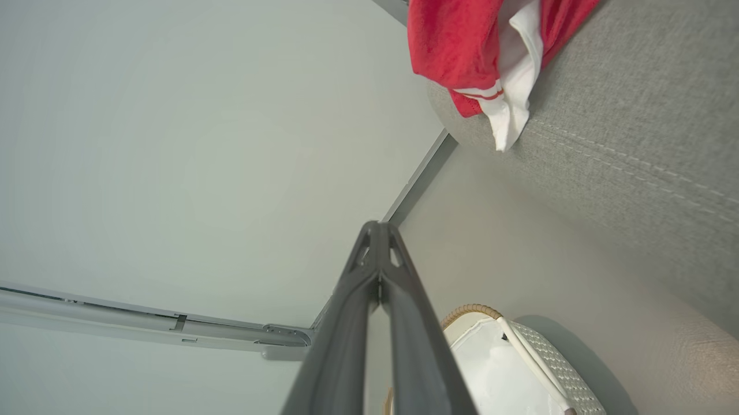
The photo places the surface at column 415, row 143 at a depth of 0.76 metres.
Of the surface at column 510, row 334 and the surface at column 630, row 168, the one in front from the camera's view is the surface at column 630, row 168.
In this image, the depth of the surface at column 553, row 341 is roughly 0.46 metres.
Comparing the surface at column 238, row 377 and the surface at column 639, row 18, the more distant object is the surface at column 238, row 377.
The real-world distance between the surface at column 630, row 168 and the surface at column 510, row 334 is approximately 0.27 metres.
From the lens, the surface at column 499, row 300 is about 0.56 metres away.
